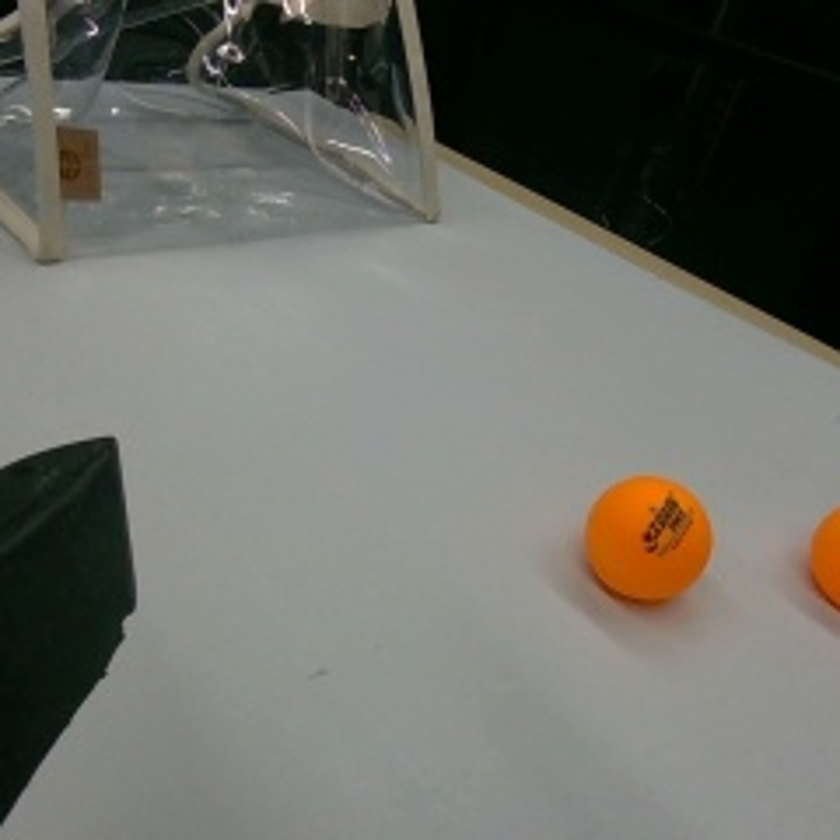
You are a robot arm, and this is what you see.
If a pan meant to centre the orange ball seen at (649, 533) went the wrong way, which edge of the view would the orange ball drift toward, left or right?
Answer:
right
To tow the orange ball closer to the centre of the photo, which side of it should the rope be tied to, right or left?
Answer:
left
